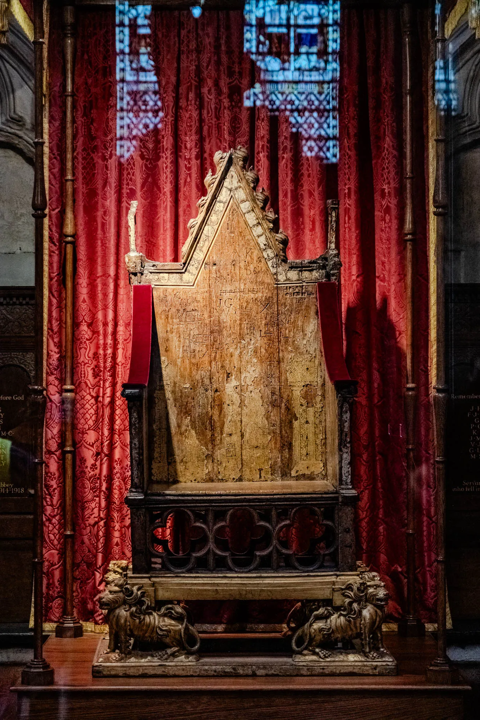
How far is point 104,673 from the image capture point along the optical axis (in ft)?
12.2

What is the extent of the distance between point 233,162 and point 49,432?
5.52ft

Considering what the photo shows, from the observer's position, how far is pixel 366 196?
4.64 m

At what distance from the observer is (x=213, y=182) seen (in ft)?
14.0

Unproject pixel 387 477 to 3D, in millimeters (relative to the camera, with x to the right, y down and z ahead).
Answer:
(780, 625, 4562)

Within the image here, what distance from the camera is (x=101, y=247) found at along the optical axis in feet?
15.0

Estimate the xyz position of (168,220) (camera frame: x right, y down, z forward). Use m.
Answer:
(-0.38, -0.74, 4.55)

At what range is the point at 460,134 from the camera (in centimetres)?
406

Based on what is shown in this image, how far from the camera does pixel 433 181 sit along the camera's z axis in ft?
14.5

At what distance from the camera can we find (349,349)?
4.58 m

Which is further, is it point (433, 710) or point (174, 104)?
point (174, 104)

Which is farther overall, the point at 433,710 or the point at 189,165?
the point at 189,165

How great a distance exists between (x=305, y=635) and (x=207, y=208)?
2083 mm

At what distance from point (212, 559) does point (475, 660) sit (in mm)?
1315

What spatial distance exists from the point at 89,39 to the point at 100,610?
3.01 meters

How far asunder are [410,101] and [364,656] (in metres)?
2.76

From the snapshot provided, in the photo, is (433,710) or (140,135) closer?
(433,710)

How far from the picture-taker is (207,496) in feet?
12.8

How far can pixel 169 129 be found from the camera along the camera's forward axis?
455cm

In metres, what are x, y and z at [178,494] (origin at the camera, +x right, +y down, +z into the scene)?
(-0.28, 0.61, 3.91)

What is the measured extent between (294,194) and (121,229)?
3.10 feet
